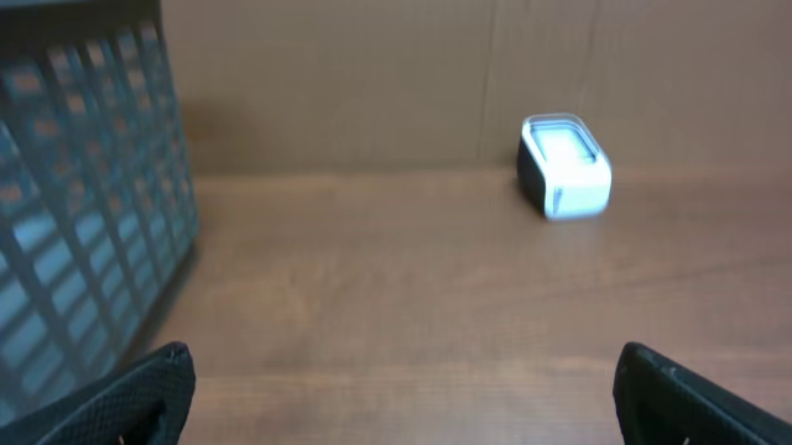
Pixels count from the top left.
Q: How far must the arm move sideways so the gripper is aligned with the basket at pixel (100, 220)? Use mm. Tell me briefly.
A: Close to 197 millimeters left.
Q: What's the distance from my viewpoint to the basket? Use mm. Tell me briefly.
A: It's about 264 millimeters away.
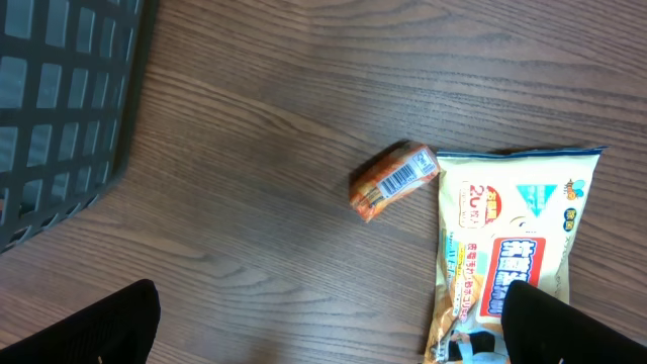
Q: How far must the arm move sideways so the gripper is aligned with the packet at pixel (513, 196)? Use mm. Tell me briefly.
A: Close to 167 millimeters right.
Q: What's the distance from my viewpoint to the packet at pixel (513, 196)? Use mm. Tell me briefly.
A: It's about 290 millimeters away.
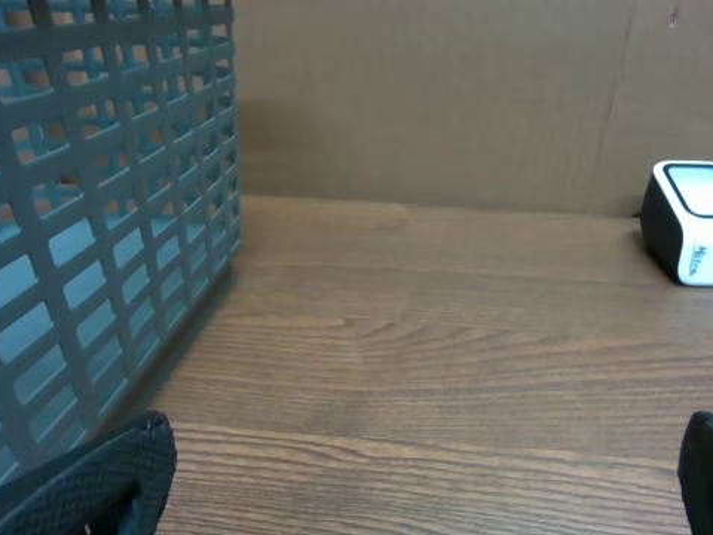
Q: How far must the arm move sideways so the gripper is aligned with the basket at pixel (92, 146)? Use mm. Tell me briefly.
A: Close to 146 millimeters left.
Q: What's the distance from my viewpoint to the basket? Use mm. Tell me briefly.
A: It's about 214 millimeters away.
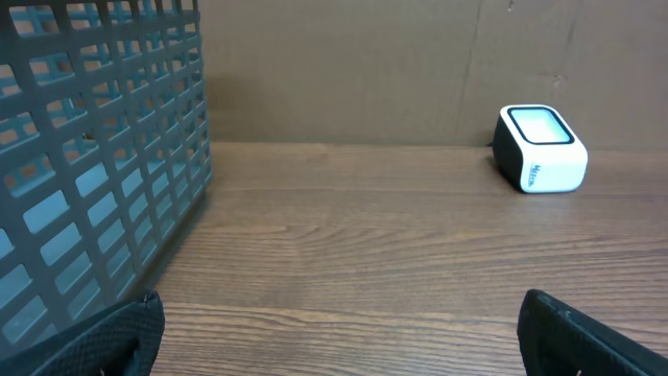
Q: How far must the arm move sideways so the gripper is aligned with the basket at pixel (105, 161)? Use mm. Tell me briefly.
A: Close to 152 millimeters left.
Q: What's the distance from my viewpoint to the basket? Use mm. Tell me briefly.
A: It's about 222 millimeters away.
